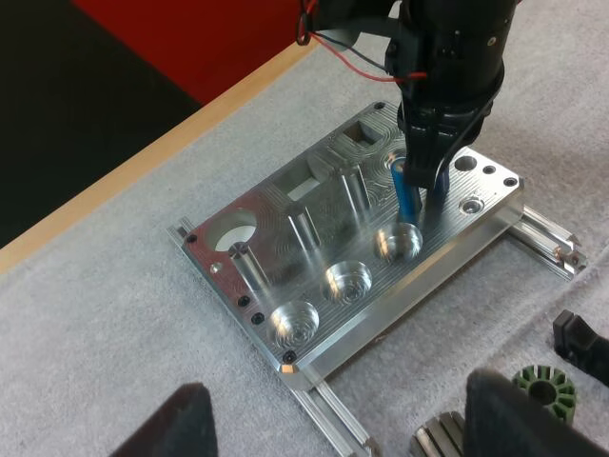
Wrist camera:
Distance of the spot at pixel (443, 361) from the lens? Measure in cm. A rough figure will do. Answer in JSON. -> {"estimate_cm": 43}
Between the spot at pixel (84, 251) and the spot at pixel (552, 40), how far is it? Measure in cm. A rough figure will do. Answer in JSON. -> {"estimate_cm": 55}
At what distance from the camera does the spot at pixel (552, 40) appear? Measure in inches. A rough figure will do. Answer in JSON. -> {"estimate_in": 25}
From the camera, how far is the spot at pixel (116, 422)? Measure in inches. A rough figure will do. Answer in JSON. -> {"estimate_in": 18}
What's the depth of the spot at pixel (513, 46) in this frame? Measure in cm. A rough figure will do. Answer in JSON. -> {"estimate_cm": 64}
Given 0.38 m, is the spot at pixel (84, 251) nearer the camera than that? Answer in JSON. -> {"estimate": false}
